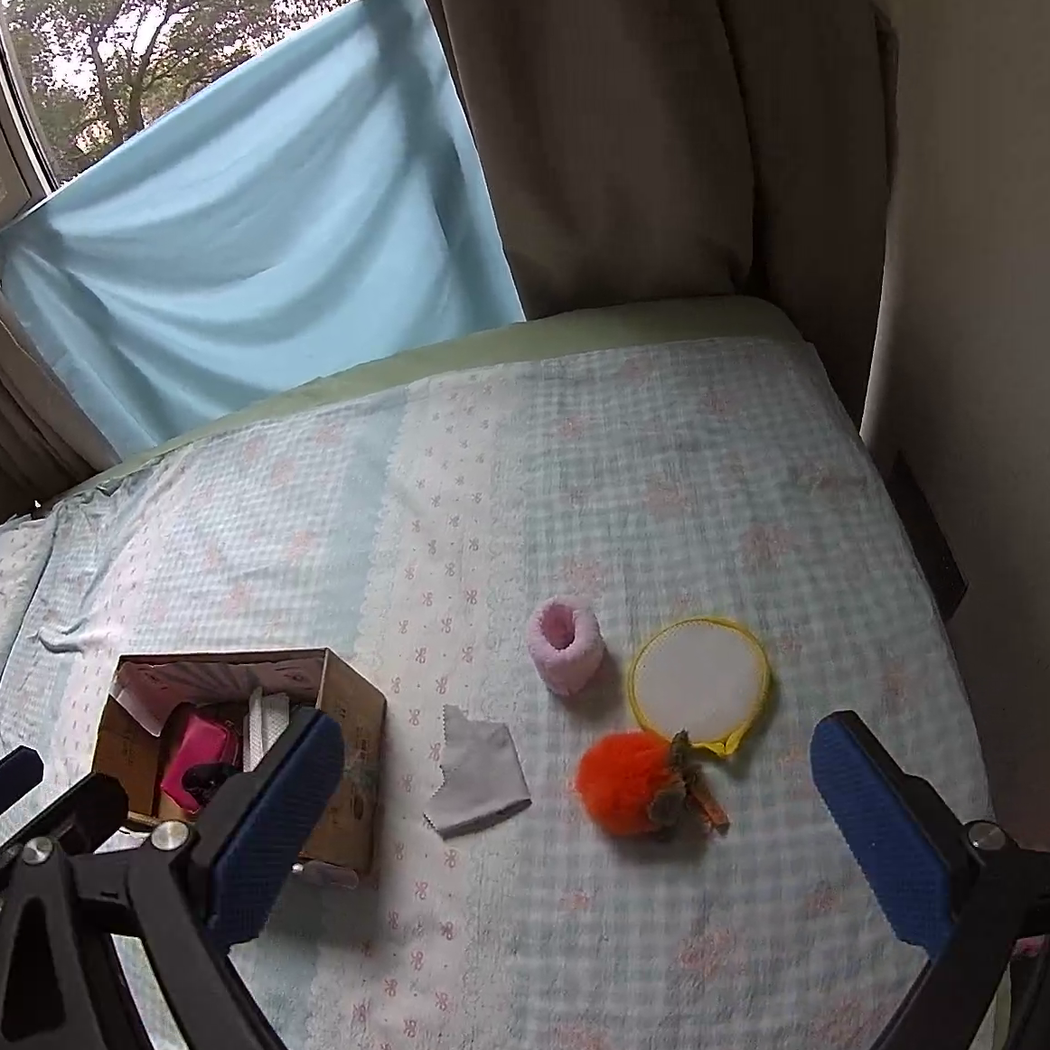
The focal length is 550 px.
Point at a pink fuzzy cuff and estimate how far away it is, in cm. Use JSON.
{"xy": [565, 643], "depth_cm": 43.9}
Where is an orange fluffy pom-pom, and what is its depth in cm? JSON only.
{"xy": [625, 770], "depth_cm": 34.3}
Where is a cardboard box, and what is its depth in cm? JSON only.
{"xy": [148, 689], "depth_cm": 47.2}
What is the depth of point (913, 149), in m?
0.435
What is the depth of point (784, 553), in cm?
47.0
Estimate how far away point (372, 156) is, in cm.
72.4
